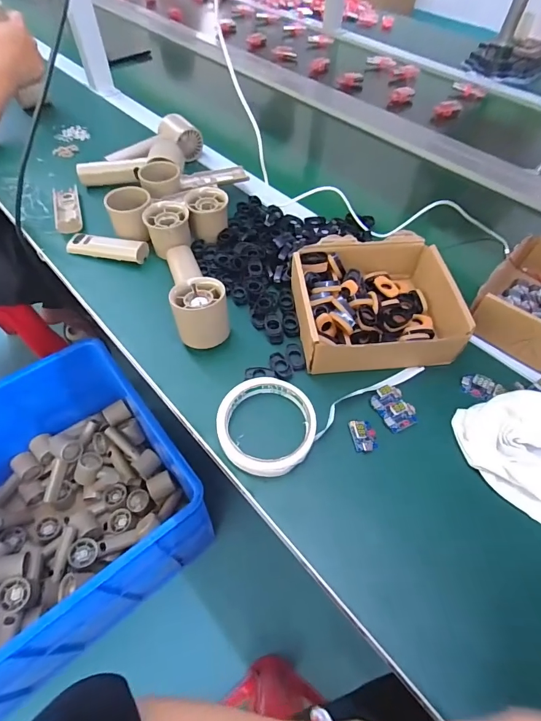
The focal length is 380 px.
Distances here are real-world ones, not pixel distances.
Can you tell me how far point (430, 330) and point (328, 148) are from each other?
112.0 cm

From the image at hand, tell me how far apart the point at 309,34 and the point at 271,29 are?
126 mm

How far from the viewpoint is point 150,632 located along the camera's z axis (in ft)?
2.84

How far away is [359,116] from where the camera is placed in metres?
1.17

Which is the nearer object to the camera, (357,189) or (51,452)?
(51,452)

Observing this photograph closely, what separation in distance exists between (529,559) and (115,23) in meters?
2.29

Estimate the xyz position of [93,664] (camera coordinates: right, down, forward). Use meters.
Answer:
(-0.371, 0.635, 0.820)

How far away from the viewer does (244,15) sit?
1137 millimetres

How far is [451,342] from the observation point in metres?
0.38

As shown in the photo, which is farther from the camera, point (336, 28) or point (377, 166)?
point (377, 166)

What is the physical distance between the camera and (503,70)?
870 mm

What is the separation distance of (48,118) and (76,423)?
67.6cm

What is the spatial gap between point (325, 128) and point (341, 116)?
2.72 inches

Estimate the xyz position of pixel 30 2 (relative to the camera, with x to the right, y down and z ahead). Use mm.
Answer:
(-744, -1111, 1166)

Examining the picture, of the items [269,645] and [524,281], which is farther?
[269,645]

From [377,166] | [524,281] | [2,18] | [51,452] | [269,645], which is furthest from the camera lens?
[377,166]

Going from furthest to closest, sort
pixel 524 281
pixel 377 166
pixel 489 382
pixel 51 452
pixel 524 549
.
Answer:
pixel 377 166
pixel 51 452
pixel 524 281
pixel 489 382
pixel 524 549

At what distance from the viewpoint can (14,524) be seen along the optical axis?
935 mm

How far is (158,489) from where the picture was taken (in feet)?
3.02

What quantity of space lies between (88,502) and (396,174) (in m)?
1.30

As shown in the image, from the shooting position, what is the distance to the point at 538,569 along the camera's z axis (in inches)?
12.43

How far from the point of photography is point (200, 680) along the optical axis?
833 millimetres

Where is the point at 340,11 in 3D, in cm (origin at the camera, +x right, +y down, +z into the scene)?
(18.8, -93.7, 99.8)
